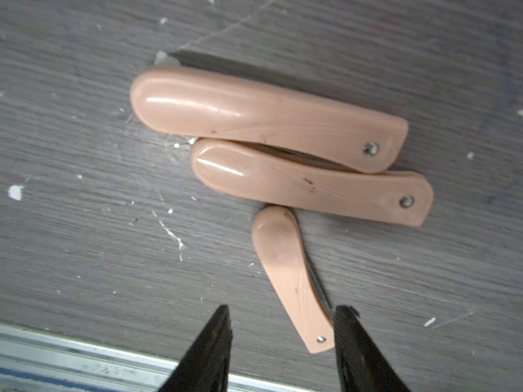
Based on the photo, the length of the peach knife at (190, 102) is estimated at 0.095 m.
